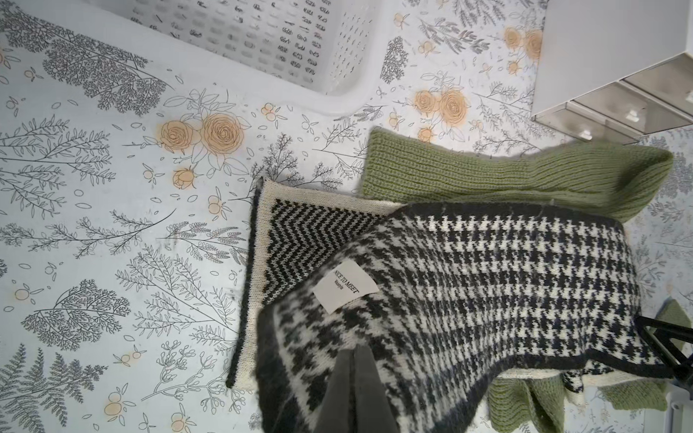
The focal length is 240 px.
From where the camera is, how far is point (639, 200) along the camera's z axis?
36.0cm

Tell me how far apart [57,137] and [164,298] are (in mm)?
160

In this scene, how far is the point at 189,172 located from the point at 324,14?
215mm

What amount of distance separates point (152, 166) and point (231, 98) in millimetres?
97

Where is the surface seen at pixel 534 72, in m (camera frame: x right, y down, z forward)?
(0.270, -0.193, 0.348)

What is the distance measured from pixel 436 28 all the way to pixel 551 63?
0.170 meters

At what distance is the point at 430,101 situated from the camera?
30.7cm

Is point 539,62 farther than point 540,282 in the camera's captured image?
Yes

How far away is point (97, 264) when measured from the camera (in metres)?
0.227

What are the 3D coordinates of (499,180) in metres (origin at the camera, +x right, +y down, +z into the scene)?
(0.207, -0.045, 0.330)

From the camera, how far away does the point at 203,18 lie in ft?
0.806

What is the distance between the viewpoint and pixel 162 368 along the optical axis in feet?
0.787

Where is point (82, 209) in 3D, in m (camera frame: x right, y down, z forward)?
(-0.236, -0.006, 0.224)

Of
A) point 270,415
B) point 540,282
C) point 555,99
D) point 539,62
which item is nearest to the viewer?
point 270,415

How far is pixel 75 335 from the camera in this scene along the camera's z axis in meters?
0.223

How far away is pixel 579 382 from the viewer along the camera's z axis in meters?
0.332

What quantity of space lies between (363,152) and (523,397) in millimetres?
388

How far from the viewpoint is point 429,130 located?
30.7 centimetres

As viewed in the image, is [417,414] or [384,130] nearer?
[417,414]

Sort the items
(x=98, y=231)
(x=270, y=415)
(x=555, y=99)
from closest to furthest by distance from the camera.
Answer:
1. (x=270, y=415)
2. (x=98, y=231)
3. (x=555, y=99)

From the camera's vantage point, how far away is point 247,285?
0.257 meters

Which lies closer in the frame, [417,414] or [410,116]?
[417,414]

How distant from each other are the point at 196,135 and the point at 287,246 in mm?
137
